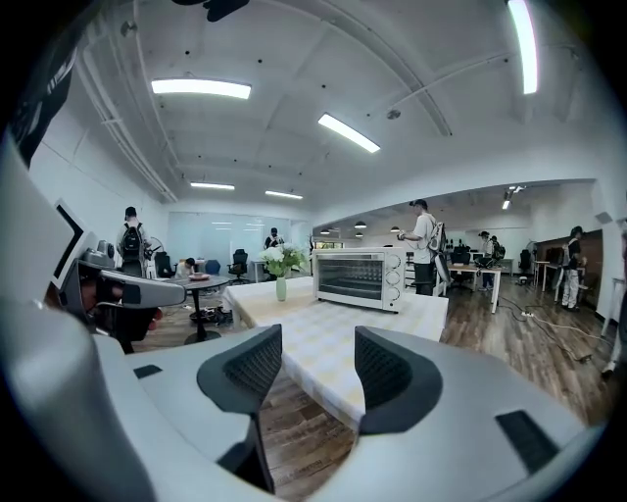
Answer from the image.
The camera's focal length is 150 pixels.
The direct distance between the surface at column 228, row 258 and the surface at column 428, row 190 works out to 6.1 m.
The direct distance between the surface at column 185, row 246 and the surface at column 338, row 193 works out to 5.6 m.
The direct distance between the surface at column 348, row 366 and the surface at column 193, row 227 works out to 6.0 m.
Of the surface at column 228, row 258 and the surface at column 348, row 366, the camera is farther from the surface at column 228, row 258.
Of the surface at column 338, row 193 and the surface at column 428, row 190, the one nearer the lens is the surface at column 428, row 190.
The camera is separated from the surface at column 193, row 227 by 4.2 m.
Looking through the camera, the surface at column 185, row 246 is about 4.1 m away.
